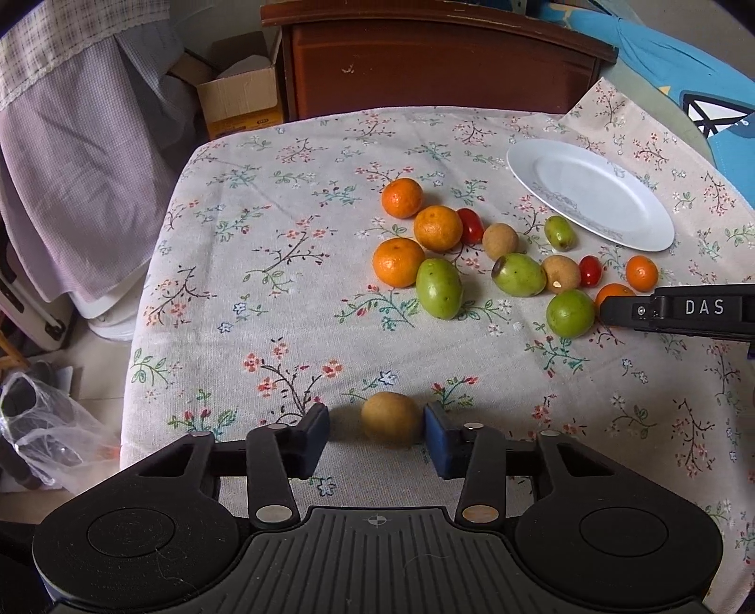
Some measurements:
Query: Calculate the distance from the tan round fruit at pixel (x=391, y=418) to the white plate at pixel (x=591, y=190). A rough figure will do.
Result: 34 cm
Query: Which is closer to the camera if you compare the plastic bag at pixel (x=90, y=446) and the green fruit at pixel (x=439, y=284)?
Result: the green fruit
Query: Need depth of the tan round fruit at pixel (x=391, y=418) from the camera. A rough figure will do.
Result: 14 cm
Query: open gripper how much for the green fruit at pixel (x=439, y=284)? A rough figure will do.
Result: 3 cm
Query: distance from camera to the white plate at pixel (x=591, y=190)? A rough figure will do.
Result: 32 cm
